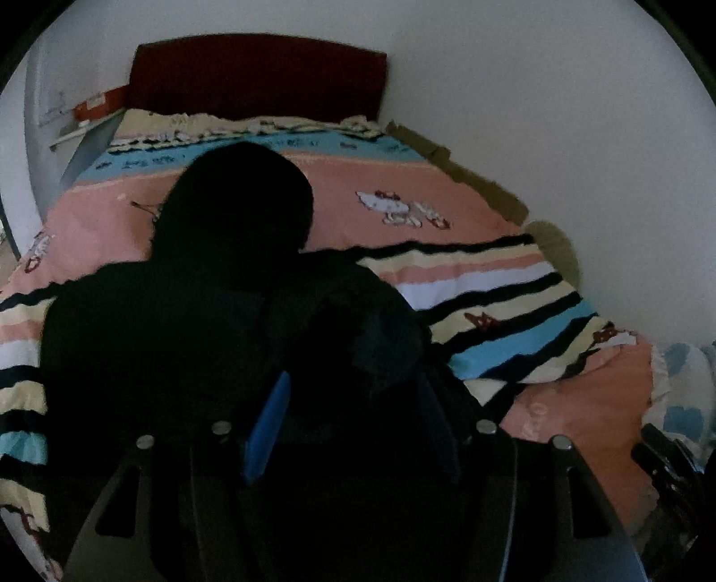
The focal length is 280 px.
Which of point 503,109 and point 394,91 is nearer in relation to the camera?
point 503,109

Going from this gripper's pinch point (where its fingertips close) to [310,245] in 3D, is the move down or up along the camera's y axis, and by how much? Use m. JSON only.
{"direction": "up", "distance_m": 0.142}

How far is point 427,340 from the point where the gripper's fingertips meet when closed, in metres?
0.212

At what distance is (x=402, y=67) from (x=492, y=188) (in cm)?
98.0

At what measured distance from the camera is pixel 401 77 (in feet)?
3.826

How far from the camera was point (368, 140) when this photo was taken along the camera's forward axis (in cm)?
115.2

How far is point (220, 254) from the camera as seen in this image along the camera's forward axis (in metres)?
0.350

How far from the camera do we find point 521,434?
0.876 ft

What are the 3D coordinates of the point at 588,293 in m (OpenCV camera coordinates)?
(0.693, -0.024, 0.596)

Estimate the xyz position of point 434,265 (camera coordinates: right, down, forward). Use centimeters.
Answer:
(16.4, -7.4, 55.2)

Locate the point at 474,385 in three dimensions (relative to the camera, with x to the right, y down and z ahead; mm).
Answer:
(155, 110, 322)

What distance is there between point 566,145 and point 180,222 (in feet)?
3.297

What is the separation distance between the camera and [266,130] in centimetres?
102.1

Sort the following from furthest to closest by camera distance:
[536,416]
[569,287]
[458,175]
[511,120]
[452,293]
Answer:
1. [458,175]
2. [511,120]
3. [569,287]
4. [452,293]
5. [536,416]

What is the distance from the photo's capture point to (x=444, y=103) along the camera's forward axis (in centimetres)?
97.0

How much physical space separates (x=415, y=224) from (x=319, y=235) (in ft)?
0.879

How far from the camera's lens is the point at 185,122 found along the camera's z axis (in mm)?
913

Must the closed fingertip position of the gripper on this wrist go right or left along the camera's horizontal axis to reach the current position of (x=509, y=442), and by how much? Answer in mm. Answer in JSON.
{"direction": "right", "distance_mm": 48}

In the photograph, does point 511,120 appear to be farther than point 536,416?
Yes

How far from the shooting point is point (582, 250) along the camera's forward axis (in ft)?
1.964

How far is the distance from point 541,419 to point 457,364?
155 mm

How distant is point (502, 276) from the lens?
1.880ft

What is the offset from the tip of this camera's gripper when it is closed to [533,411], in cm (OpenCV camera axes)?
(25.5, 12.3, 17.8)

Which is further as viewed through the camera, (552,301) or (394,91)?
(394,91)

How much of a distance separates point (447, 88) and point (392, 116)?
468mm

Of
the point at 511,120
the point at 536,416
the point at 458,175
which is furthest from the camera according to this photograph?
the point at 458,175

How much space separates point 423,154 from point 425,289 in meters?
0.964
